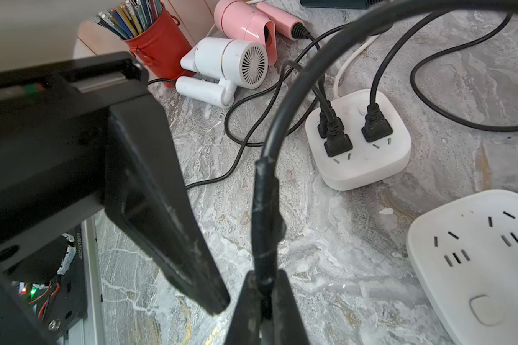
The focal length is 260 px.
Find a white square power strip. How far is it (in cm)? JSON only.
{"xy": [373, 160], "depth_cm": 25.3}
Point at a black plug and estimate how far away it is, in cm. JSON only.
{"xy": [376, 128], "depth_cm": 25.8}
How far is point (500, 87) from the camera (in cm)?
27.2
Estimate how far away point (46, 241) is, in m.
0.10
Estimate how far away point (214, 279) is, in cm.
9.2
